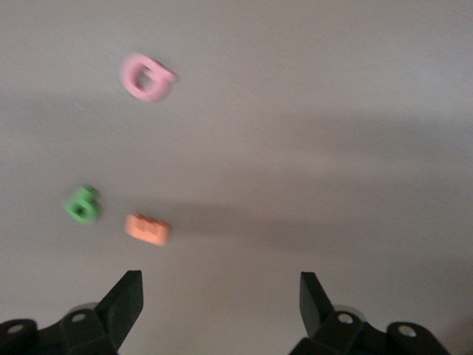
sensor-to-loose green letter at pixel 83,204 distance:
0.259m
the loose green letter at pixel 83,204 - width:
0.030m
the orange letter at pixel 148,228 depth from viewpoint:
0.260m
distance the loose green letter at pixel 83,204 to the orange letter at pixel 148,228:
0.063m
